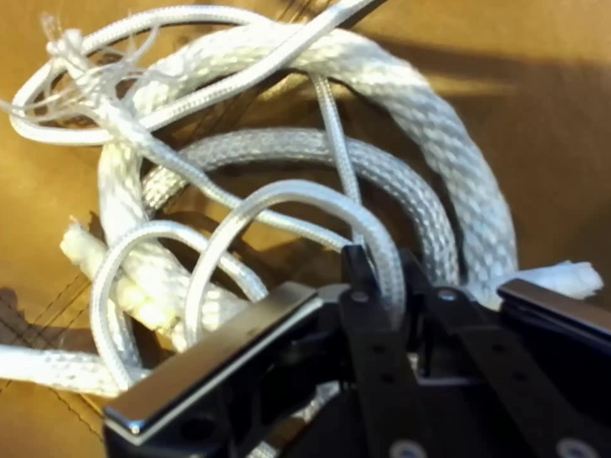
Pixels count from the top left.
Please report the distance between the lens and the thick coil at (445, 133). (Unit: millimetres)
178 mm
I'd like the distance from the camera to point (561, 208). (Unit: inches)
7.3 in
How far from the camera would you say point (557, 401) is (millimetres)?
87 mm
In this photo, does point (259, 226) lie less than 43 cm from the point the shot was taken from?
yes
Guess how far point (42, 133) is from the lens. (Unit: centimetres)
18.9 cm
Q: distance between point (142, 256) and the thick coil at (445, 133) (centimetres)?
12.9 cm
